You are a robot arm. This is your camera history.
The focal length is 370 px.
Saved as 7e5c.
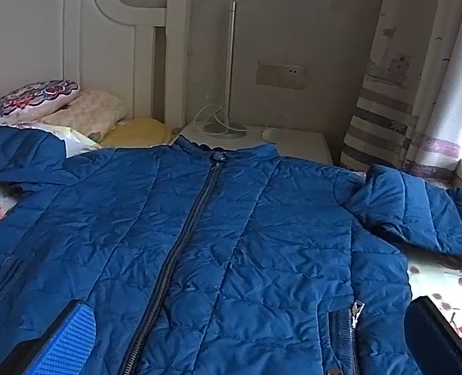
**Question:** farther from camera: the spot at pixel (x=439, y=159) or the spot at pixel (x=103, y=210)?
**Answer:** The spot at pixel (x=439, y=159)

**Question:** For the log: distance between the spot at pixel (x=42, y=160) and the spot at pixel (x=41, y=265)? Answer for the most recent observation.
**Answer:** 0.268 meters

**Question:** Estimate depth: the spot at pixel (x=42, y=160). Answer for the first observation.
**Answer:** 0.561 meters

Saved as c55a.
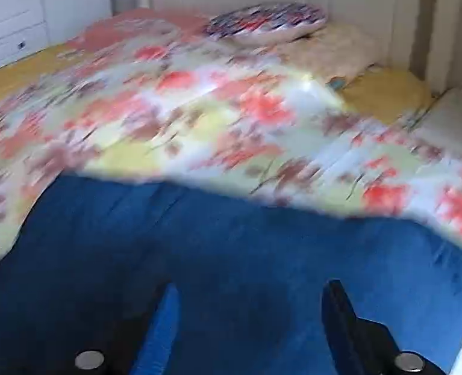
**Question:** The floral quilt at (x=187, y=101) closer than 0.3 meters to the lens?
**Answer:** No

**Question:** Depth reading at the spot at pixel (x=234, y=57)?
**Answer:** 0.589 meters

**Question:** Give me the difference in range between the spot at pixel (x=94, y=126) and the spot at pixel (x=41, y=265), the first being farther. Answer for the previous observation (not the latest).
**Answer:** 0.827 meters

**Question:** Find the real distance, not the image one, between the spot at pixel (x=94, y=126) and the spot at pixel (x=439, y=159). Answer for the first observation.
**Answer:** 1.028 meters

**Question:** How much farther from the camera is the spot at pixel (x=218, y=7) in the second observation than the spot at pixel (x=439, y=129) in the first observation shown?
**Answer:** 0.828 meters

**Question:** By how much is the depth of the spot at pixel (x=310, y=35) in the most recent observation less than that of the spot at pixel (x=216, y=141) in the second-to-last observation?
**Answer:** 0.224 meters

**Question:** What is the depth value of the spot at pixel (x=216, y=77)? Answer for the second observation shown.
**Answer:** 0.540 meters

